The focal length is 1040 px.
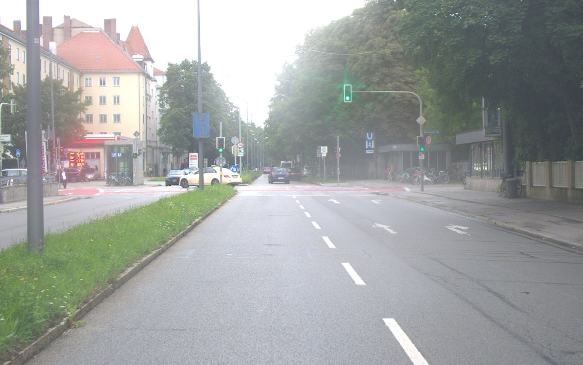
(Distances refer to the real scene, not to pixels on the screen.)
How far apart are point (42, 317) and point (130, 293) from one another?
392 cm

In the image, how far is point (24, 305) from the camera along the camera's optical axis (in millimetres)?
8451

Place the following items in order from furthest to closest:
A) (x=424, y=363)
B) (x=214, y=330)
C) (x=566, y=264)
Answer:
(x=566, y=264) > (x=214, y=330) > (x=424, y=363)

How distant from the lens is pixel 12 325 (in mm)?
7733

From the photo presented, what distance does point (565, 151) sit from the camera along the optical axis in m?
36.9

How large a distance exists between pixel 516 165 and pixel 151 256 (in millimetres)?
29426

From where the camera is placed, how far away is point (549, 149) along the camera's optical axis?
39.8 metres

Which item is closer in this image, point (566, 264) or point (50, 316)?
point (50, 316)

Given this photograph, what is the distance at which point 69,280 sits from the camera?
1101 cm

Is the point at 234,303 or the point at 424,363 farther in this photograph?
the point at 234,303

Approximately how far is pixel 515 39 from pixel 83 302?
20.2m

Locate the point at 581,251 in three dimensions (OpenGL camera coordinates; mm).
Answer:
(5635, -1394, -20081)

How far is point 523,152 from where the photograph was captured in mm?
43073

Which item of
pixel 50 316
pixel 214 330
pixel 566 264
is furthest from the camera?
pixel 566 264

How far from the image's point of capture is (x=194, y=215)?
960 inches

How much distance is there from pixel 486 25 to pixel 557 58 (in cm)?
800

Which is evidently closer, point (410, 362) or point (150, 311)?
point (410, 362)

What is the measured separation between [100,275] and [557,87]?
33.2 meters

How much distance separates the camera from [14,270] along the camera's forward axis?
1081 centimetres

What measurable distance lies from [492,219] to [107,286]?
798 inches

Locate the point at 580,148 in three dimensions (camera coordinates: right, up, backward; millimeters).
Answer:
(9820, 1020, -35169)

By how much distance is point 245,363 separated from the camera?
26.2ft

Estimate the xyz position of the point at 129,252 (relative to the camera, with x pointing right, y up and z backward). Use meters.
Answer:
(-2.16, -0.98, -14.04)
